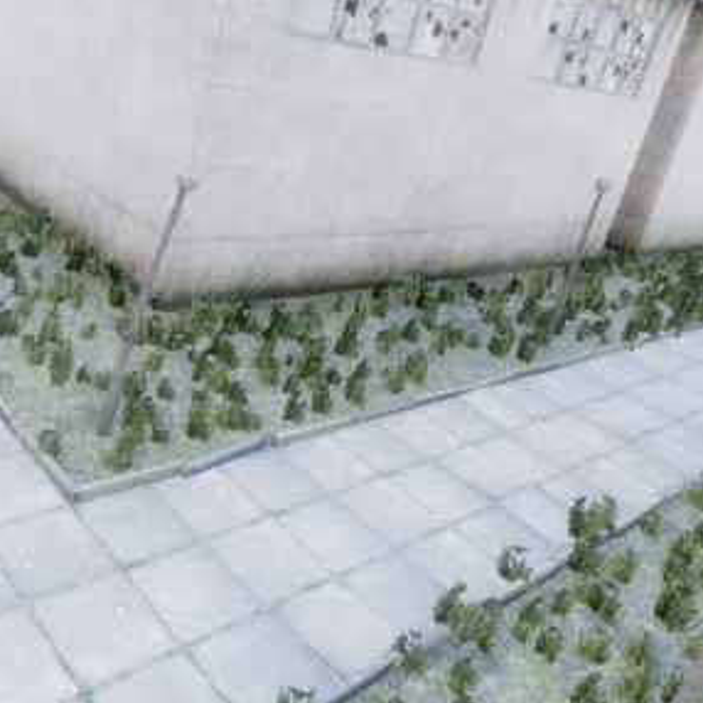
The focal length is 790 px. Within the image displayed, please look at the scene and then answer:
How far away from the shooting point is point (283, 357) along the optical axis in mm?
12971

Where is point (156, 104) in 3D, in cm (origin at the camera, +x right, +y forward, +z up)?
(-326, 1241, 416)

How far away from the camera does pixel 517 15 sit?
16.8 m

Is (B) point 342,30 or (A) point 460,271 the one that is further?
(B) point 342,30

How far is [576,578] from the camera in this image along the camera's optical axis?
9626mm

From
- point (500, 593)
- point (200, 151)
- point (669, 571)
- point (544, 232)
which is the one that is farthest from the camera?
point (544, 232)

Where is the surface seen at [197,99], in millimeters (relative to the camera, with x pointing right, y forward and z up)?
(-2401, 11720, 3979)

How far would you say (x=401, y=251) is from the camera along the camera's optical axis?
57.8ft

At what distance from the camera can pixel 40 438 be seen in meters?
8.65

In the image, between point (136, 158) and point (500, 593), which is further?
point (136, 158)

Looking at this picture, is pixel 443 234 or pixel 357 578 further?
pixel 443 234

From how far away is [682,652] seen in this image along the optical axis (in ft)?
30.9

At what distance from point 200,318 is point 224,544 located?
5.43 metres

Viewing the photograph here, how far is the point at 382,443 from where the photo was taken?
1145cm

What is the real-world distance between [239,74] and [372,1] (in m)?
19.1

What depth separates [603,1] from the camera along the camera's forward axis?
1910 cm

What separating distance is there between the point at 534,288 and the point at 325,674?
1398 centimetres

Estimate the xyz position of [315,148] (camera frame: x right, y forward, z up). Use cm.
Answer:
(-67, 1405, 373)

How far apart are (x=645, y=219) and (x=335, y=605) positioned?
2208cm

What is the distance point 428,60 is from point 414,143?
5.58ft

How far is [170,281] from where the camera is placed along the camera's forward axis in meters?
12.9

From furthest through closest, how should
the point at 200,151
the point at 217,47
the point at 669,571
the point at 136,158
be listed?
the point at 136,158, the point at 200,151, the point at 217,47, the point at 669,571

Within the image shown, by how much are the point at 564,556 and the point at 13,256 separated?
9085 millimetres
